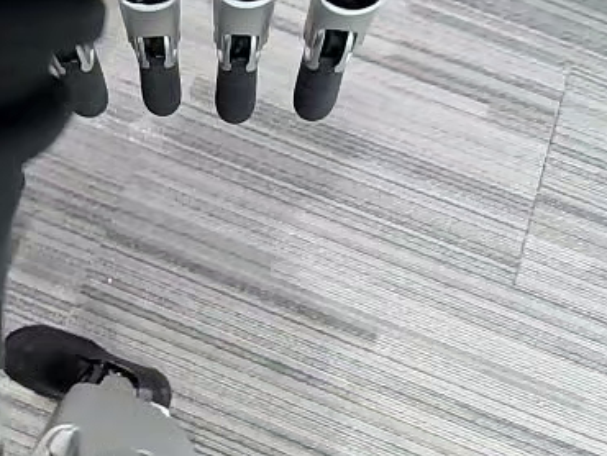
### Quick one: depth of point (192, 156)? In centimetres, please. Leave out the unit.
59.1

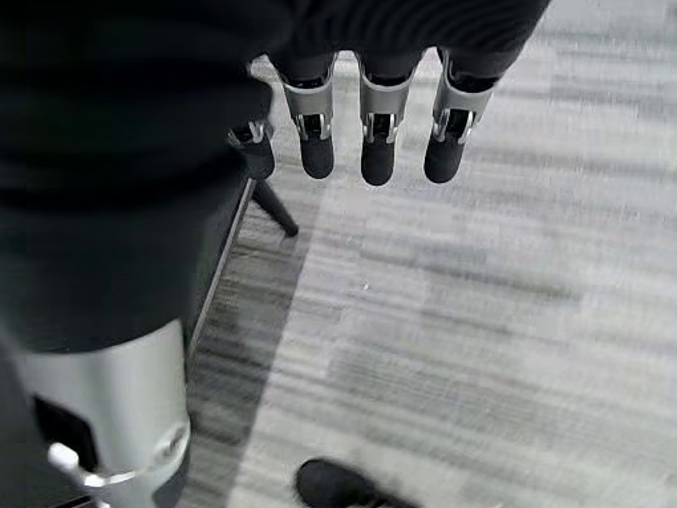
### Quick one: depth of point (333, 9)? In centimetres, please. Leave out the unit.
7.5

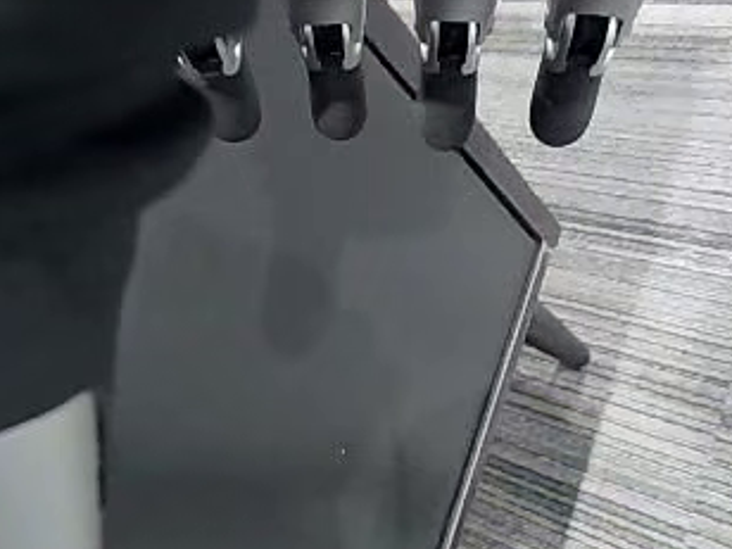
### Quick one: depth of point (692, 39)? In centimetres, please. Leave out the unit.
68.4

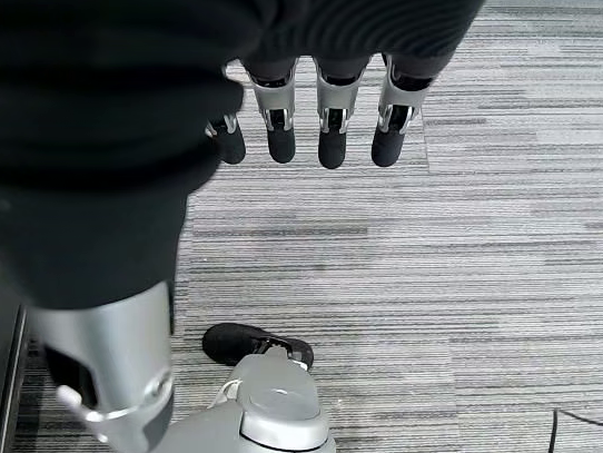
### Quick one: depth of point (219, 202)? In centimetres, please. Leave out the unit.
66.0

